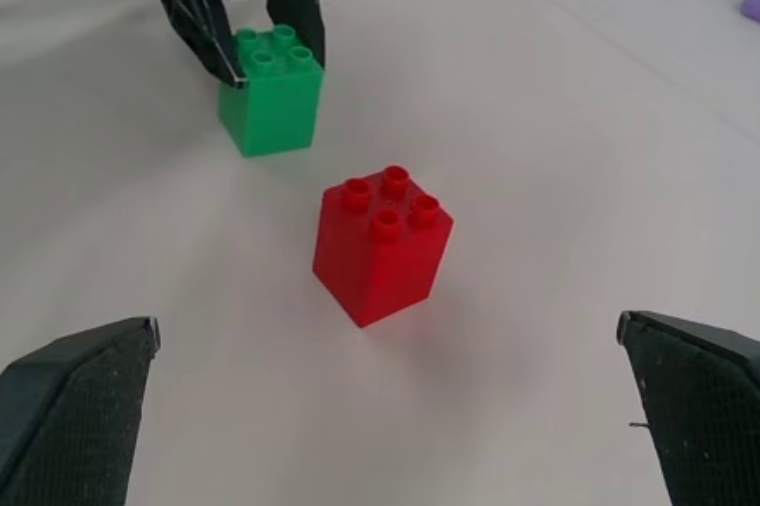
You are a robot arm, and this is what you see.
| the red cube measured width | 2.0 in |
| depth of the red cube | 8.2 in |
